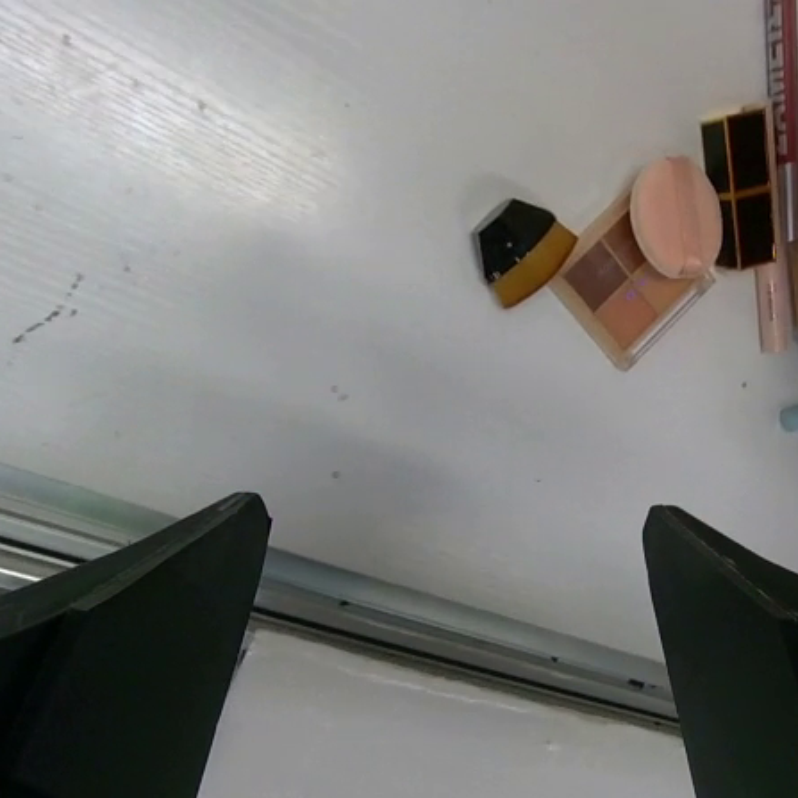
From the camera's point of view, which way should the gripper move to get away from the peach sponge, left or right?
left
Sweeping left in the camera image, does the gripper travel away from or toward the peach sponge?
away from
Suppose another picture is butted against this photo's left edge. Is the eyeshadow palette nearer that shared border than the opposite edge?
no
